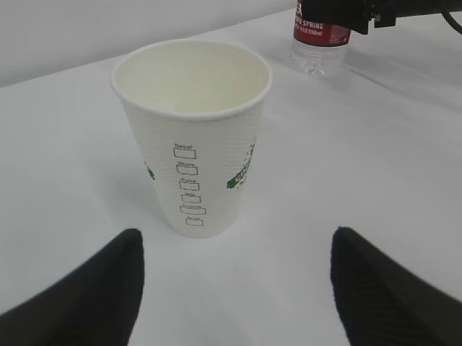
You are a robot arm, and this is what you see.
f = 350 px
Put a dot at the midpoint of the bottle located at [320, 42] and the paper cup: is the bottle located at [320, 42] to the dot's right or left?
Answer: right
From the camera's spot, on which side of the paper cup should I tell someone to look for the bottle located at [320, 42], left or right?
Answer: right
If the camera moved only as far as the paper cup is away, would it still fall short of the bottle located at [320, 42]?
Answer: yes
Would the bottle located at [320, 42] take up more of the picture if it were relocated to the paper cup's position?
Answer: yes
